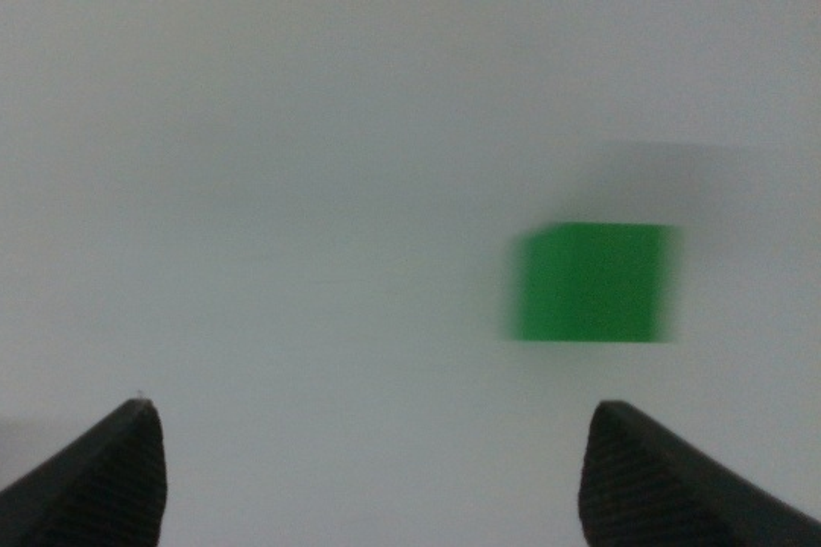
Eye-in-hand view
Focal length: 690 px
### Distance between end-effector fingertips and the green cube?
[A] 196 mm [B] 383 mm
A

